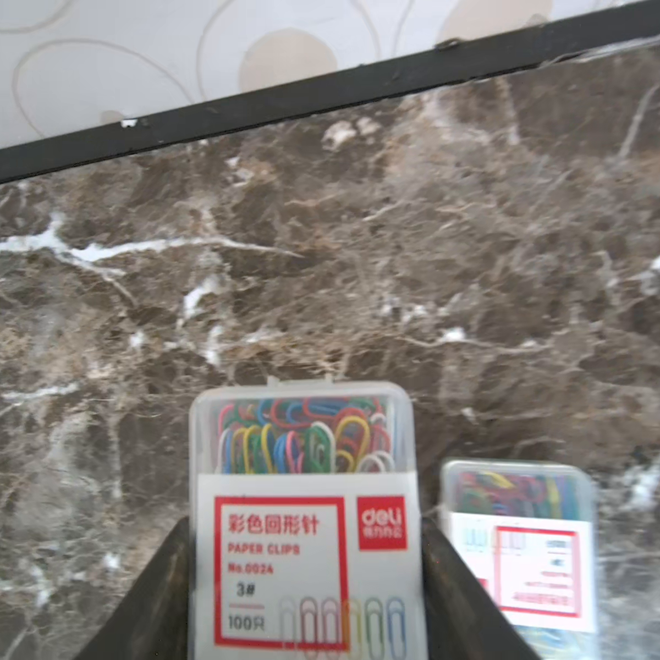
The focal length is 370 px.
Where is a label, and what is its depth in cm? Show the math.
Position in the image: (306, 544)
Edges: (196, 568), (421, 566)
Size in the image = √((421 - 196)² + (568 - 566)²) = 225 px
Real size ≈ 4.7 cm
Distance from the camera = focal length × real size / size in the image = 370 × 4.7 / 225 = 7.7 cm
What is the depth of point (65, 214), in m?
0.209
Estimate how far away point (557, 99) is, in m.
0.172
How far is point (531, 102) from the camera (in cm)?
17.3
